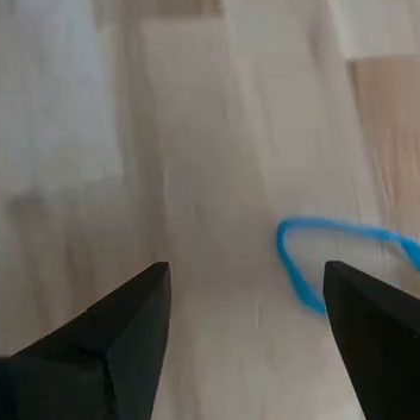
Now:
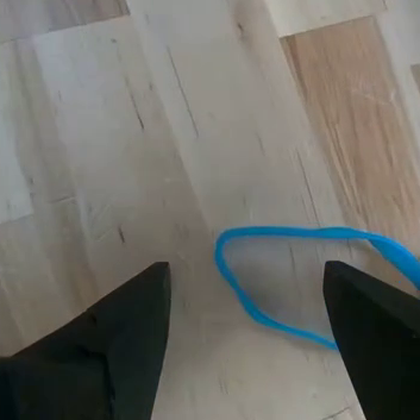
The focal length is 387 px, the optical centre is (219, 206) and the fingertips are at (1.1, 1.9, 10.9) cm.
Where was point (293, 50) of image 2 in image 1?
[354, 74]
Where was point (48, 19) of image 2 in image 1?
[155, 9]
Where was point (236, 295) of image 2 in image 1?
[289, 278]
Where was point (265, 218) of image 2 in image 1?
[319, 214]
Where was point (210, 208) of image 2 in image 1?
[274, 198]
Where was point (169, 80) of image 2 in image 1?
[251, 80]
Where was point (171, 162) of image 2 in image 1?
[247, 152]
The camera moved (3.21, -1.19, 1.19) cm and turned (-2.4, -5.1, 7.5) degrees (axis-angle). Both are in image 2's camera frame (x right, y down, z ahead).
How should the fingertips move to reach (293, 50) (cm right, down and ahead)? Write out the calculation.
Same point in image 1: (354, 74)
Lens distortion: small
Without the rotation = (354, 74) rotated by (2.4, 5.1, -7.5) degrees = (376, 31)
Shift in x = 376 - 293 = 83 px
Pixels from centre = 376 - 219 = 157 px
Depth = (focal length * move right - pixels from centre * move ahead) / shift = (387 * 3.21 - 157 * 1.19) / 83 = (1242.27 - 186.83) / 83 = 1055.44 / 83 = 12.7 cm
Right of the camera = (x - centre x) * depth / focal length = (293 - 219) * 12.7 / 387 = 2.4 cm
Down from the camera = (y - centre y) * depth / focal length = (50 - 206) * 12.7 / 387 = -5.1 cm
From the fingertips = (right, down, depth) - fingertips = (2.4, -5.1, 12.7) - (1.1, 1.9, 10.9) = (1.3, -7.0, 1.8) cm
Would the fingertips close on that exact spot? no
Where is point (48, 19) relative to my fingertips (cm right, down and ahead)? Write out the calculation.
Same point in image 1: (155, 9)
Lens distortion: small
Without the rotation = (155, 9) rotated by (2.4, 5.1, -7.5) degrees = (163, -1)
Shift in x = 163 - 48 = 115 px
Pixels from centre = 163 - 219 = -56 px
Depth = (focal length * move right - pixels from centre * move ahead) / shift = (387 * 3.21 - (-56) * 1.19) / 115 = (1242.27 - (-66.64)) / 115 = 1308.91 / 115 = 11.4 cm
Right of the camera = (x - centre x) * depth / focal length = (48 - 219) * 11.4 / 387 = -5.0 cm
Down from the camera = (y - centre y) * depth / focal length = (19 - 206) * 11.4 / 387 = -5.5 cm
From the fingertips = (right, down, depth) - fingertips = (-5.0, -5.5, 11.4) - (1.1, 1.9, 10.9) = (-6.1, -7.4, 0.5) cm
Would the fingertips close on that exact spot? no
